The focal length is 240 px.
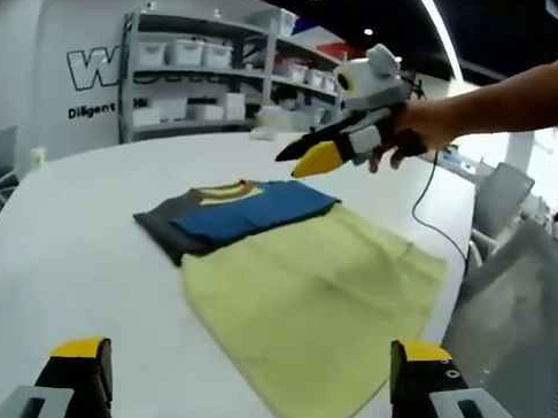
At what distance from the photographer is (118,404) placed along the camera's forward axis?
10.4 cm

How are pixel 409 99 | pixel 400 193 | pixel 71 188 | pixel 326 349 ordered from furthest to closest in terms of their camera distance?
pixel 400 193 → pixel 71 188 → pixel 409 99 → pixel 326 349

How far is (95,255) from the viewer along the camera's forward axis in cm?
24.8

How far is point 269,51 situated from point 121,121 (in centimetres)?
178.2

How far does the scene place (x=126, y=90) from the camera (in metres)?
1.564

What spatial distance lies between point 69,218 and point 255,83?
3.189 meters

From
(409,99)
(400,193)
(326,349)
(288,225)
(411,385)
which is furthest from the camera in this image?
(400,193)

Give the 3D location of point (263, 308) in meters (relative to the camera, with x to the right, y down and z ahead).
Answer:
(-0.014, 0.097, 0.225)

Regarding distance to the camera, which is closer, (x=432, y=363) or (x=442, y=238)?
(x=432, y=363)

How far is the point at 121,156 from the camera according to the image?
2.273ft

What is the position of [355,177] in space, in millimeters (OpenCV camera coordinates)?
(240, -102, 737)

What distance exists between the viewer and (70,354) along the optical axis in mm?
57

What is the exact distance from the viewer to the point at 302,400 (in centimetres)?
14.2

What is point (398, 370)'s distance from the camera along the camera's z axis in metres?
0.077

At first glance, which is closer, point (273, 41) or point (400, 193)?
point (400, 193)

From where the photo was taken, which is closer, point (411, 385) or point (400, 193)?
point (411, 385)

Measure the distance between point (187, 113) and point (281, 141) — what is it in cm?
188.5

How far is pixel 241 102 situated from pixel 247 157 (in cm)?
203.1

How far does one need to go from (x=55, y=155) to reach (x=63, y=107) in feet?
1.645

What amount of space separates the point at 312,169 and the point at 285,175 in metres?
0.421

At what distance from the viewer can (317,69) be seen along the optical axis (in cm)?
371.5

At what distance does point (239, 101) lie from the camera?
2482 millimetres

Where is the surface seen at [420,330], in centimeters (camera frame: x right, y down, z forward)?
(16.5, 13.0, 21.7)
